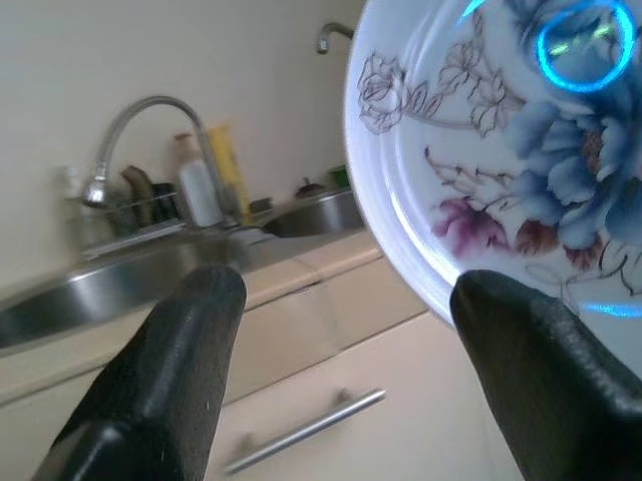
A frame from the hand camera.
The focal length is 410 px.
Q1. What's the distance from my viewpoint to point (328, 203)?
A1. 87.4 centimeters

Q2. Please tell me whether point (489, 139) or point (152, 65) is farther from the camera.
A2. point (152, 65)

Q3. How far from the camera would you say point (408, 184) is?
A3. 18.3 centimeters

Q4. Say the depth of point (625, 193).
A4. 13.2 centimeters

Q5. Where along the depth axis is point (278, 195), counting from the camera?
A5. 93.8 centimeters

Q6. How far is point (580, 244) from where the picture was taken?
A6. 14.5 centimeters

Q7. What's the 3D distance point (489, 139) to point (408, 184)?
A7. 3.8 centimeters

